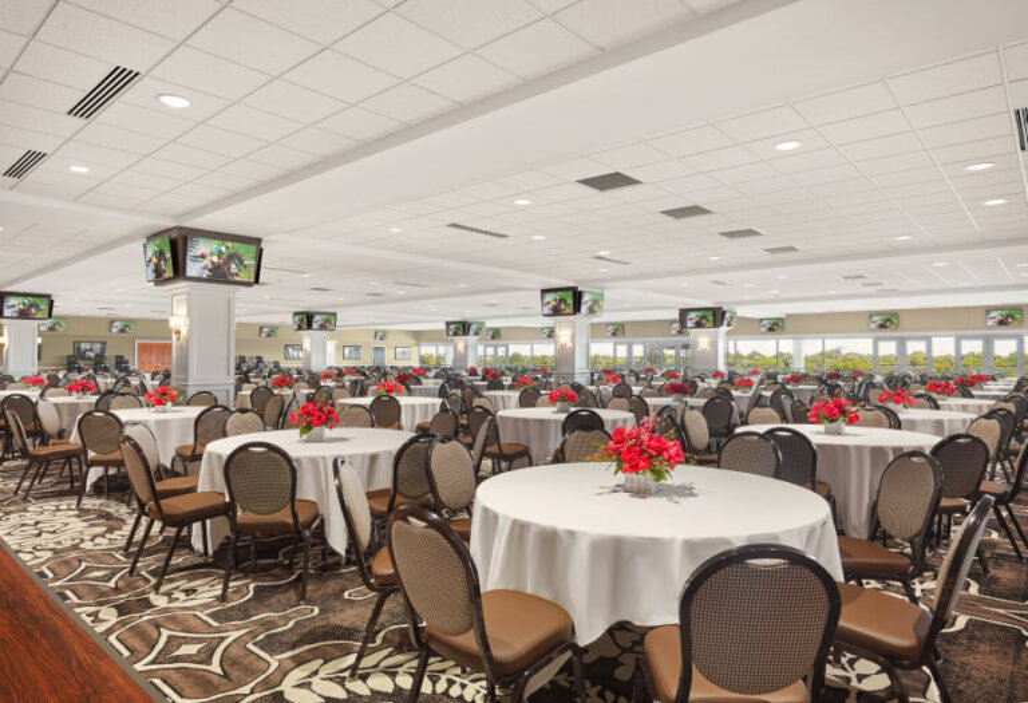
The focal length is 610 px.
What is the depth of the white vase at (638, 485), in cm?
266.8
